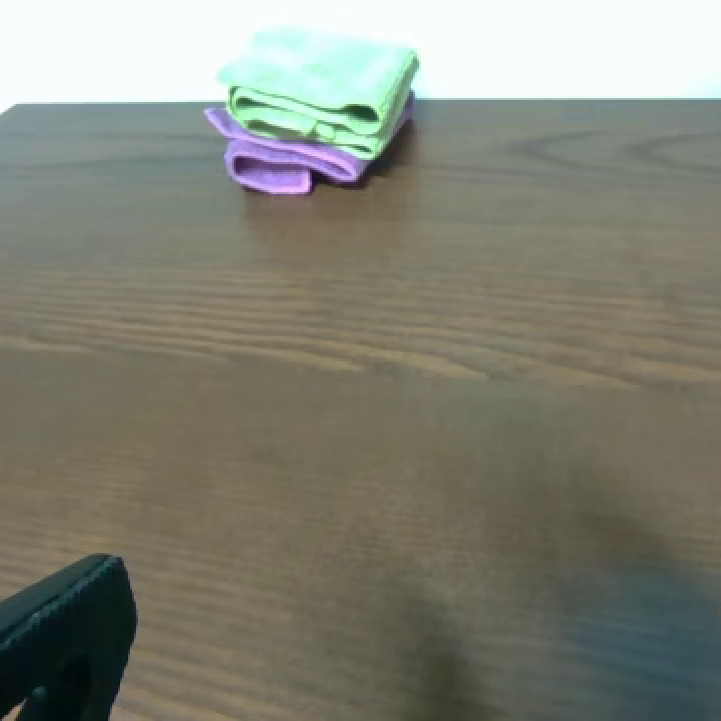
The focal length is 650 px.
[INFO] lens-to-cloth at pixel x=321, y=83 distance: 456 millimeters.
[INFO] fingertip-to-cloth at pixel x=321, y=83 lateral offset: 73 millimeters to the left.
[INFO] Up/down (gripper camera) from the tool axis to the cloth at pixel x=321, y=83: Up.
